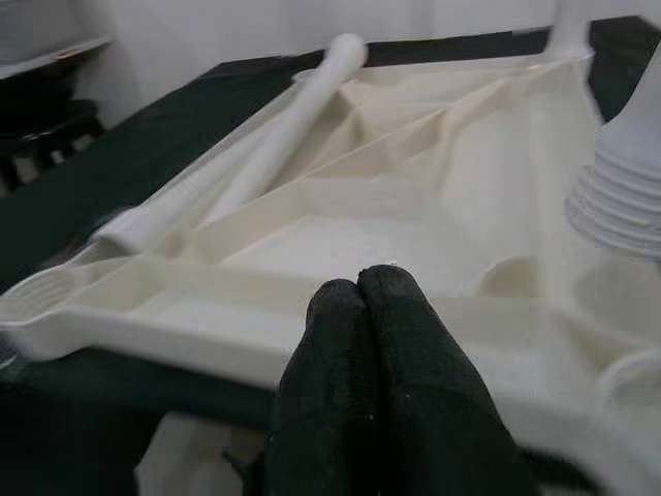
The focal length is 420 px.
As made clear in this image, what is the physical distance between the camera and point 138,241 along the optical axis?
10.94 inches

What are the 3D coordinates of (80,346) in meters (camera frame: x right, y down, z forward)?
(-0.157, 0.062, 0.261)

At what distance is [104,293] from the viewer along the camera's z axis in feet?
0.85

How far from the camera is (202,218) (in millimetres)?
306

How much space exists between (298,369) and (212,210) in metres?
0.26

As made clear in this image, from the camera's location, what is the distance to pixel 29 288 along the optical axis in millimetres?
265

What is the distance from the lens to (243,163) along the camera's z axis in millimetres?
350

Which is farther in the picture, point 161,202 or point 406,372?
point 161,202

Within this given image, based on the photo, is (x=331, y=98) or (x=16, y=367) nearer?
(x=16, y=367)

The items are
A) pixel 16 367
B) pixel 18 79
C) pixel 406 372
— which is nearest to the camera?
pixel 406 372

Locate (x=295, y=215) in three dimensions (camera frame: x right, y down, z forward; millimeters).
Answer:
(-28, -24, 316)

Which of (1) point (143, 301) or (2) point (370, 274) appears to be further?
(1) point (143, 301)

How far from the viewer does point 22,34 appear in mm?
789

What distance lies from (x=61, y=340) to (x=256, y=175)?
0.17 metres

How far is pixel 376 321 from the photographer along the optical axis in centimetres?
7.5

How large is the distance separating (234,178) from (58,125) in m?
0.73

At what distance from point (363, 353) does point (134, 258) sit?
0.789 feet

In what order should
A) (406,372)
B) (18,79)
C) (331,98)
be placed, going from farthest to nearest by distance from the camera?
(18,79), (331,98), (406,372)

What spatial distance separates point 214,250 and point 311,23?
69.8 centimetres

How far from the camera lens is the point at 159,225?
29.1 cm

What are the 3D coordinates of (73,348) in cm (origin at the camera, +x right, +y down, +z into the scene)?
(-16.1, 6.3, 26.1)

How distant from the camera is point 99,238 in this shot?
0.28m

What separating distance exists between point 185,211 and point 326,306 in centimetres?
25.5
